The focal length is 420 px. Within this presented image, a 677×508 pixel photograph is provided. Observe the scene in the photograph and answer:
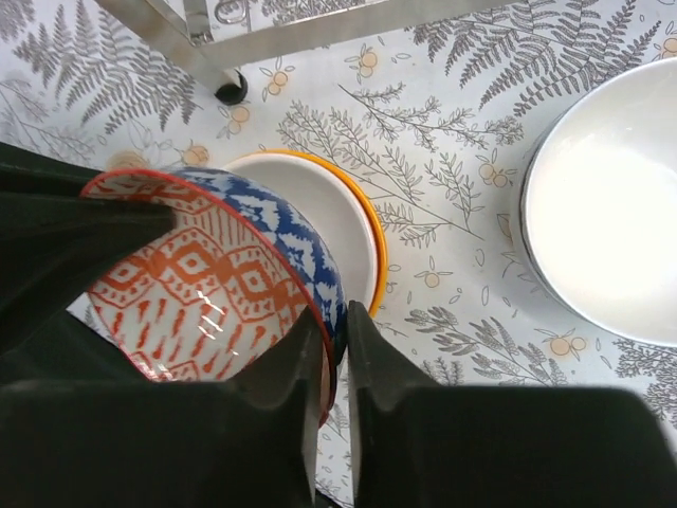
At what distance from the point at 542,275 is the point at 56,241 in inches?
7.42

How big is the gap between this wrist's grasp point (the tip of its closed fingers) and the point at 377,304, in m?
0.075

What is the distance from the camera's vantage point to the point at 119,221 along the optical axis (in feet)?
0.475

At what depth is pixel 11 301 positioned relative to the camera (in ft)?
0.434

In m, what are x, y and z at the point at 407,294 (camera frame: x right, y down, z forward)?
(0.045, 0.024, 0.274)

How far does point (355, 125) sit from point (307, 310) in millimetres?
179

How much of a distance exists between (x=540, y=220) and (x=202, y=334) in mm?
177

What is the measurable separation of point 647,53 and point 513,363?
0.202 meters

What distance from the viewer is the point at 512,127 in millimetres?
258

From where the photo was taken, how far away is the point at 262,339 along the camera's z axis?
0.179 m

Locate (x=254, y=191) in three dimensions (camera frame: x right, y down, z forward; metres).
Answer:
(-0.026, -0.020, 0.126)

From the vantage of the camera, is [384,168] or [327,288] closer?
[327,288]

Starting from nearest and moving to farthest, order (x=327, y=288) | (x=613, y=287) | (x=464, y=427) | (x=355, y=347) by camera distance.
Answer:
(x=464, y=427)
(x=355, y=347)
(x=327, y=288)
(x=613, y=287)

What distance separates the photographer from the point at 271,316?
17.8 cm

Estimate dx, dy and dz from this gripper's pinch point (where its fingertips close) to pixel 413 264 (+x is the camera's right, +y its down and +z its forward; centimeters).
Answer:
(5.0, -1.6, 12.3)

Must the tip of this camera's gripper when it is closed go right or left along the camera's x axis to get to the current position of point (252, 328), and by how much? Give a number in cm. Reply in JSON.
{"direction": "left", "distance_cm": 3.6}

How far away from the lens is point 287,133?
11.12 inches

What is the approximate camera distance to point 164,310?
176mm

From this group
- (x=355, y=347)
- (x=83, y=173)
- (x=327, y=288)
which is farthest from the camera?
(x=83, y=173)

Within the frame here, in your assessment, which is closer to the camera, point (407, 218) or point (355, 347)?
point (355, 347)

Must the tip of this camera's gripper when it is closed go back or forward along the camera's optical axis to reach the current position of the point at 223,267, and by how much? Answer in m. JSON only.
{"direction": "forward", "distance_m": 0.027}

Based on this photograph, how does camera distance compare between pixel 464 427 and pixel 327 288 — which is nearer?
pixel 464 427

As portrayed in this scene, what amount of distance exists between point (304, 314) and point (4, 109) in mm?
342

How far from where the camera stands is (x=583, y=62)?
24.9 cm

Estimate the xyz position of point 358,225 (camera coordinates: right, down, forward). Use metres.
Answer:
(0.010, -0.017, 0.210)

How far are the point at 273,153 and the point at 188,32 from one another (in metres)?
0.074

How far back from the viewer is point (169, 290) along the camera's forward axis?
0.176 m
